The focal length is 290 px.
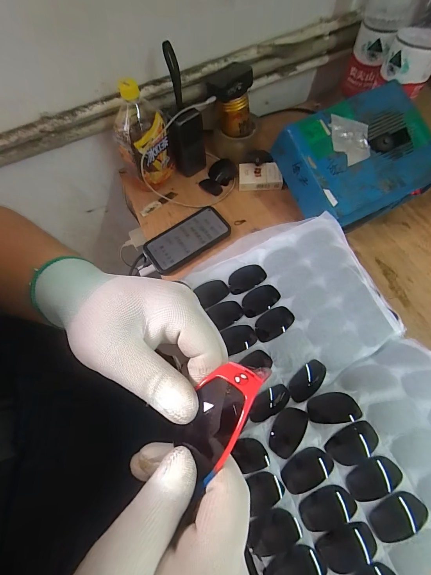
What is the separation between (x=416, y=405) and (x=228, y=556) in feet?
0.94

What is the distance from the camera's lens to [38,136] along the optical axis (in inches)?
20.15

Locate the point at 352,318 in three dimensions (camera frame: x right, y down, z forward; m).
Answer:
(0.174, 0.039, 0.371)

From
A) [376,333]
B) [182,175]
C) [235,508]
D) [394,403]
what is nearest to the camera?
[235,508]

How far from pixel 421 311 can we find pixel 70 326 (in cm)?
54.1

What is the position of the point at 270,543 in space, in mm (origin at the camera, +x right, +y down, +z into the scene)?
(58, 269, 306)

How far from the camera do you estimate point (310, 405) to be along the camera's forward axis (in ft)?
1.18

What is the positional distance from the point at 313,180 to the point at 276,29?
0.35 meters

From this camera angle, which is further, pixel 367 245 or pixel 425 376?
pixel 367 245

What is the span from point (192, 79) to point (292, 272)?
1.441 feet

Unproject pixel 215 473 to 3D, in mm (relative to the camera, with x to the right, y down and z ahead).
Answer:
(0, 99, 153)

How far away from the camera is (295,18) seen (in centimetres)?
56.4

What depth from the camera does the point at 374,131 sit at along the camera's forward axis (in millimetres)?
507

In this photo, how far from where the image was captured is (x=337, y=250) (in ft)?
1.34

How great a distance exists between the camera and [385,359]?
0.36 m

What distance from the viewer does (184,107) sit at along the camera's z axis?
525 millimetres

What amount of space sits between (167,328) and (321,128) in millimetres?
482

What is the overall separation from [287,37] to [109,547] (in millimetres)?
790

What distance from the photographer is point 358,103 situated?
0.50 m

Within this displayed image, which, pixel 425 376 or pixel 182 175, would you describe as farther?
pixel 182 175

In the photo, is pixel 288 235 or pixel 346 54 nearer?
pixel 288 235

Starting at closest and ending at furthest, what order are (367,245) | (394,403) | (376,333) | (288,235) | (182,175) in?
(394,403) < (376,333) < (288,235) < (367,245) < (182,175)

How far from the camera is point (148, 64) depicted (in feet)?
1.64
